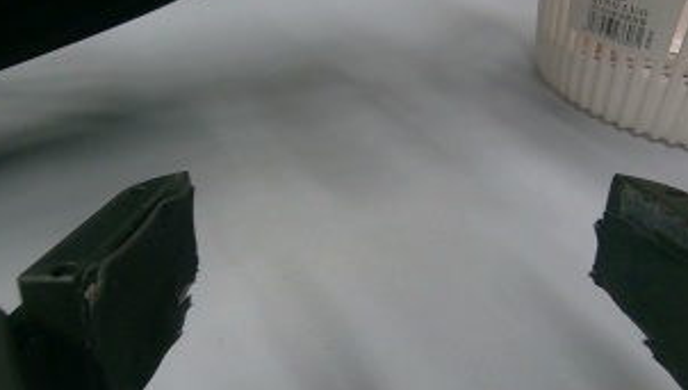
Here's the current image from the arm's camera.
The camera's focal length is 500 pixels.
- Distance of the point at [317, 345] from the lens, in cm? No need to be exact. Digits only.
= 18
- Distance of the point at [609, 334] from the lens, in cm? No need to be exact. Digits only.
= 17
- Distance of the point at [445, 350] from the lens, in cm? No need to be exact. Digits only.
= 17
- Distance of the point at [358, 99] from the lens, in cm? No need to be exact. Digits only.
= 29
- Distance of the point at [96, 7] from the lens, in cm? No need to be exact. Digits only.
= 23
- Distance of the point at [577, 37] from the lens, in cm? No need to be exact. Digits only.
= 24
